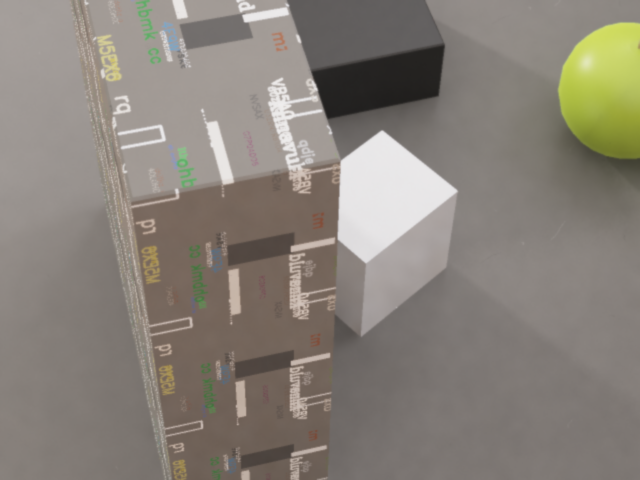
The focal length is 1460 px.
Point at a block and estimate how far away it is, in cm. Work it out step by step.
Location: (388, 231)
Endpoints: (393, 309), (400, 145)
Apparent size = √((400 - 393)² + (309 - 145)²) = 164 px
Actual size ≈ 7.9 cm
Distance = focal length · actual size / apparent size = 1460 · 7.9 / 164 = 70.3 cm
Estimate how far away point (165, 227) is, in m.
0.40
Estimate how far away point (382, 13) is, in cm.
75.3
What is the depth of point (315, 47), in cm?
73.9
